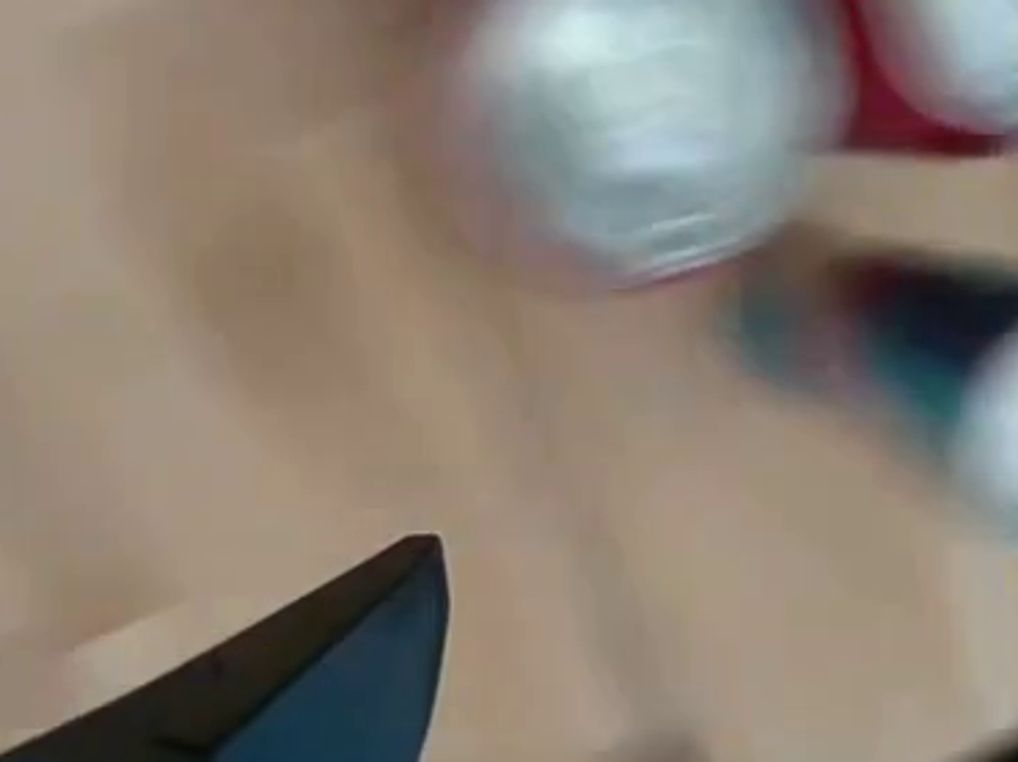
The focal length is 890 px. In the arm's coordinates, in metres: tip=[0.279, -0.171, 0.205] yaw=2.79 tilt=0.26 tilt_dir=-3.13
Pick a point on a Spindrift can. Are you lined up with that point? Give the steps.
Spindrift can: pixel (647, 70)
Where the gripper would land: (532, 328)
Error right in the picture ~ 0.006 m
Error up in the picture ~ 0.067 m
Picture right, in the arm's axes = (cos(yaw), sin(yaw)) = (cos(2.79), sin(2.79)) = (-0.939, 0.344)
Picture up, in the arm's axes = (-sin(yaw), cos(yaw)) = (-0.344, -0.939)
Move = error right * picture right + error up * picture up = 0.006 * (-0.939, 0.344) + 0.067 * (-0.344, -0.939) = (-0.029, -0.061) m
Target = tip + move = (0.279, -0.171) + (-0.029, -0.061) = (0.250, -0.232) m
Distance to move = sqrt((-0.029)**2 + (-0.061)**2) = 0.068 m
Lined up (within 0.02 m)? 0.068 >= 0.02, so no
